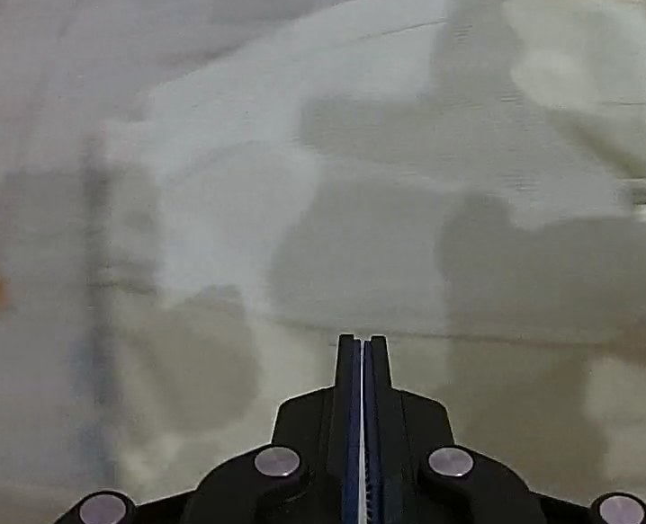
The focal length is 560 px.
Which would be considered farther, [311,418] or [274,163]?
[274,163]

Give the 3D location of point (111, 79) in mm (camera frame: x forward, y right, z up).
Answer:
(282, -120, 100)

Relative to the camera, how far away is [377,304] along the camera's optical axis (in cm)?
23.0

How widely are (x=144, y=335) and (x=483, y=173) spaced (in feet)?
0.551

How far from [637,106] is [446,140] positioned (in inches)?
4.46

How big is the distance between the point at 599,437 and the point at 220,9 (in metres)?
0.293

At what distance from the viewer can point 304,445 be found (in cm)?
8.8

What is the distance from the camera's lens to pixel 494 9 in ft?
0.895

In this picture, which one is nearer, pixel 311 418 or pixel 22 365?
pixel 311 418

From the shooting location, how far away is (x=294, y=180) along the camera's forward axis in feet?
0.801

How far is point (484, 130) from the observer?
0.249 meters

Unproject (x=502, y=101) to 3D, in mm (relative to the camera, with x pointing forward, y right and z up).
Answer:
(254, 88, 79)

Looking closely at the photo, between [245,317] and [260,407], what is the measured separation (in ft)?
0.125

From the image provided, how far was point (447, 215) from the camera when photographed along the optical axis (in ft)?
0.783

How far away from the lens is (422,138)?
0.249 meters

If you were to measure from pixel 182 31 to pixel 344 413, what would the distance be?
0.257m

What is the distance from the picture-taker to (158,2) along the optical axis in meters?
0.292

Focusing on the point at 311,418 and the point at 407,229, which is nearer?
the point at 311,418

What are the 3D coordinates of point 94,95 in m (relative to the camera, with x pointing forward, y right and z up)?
(0.280, -0.129, 0.090)

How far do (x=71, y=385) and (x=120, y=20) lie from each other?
20.9cm

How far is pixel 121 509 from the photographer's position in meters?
0.069
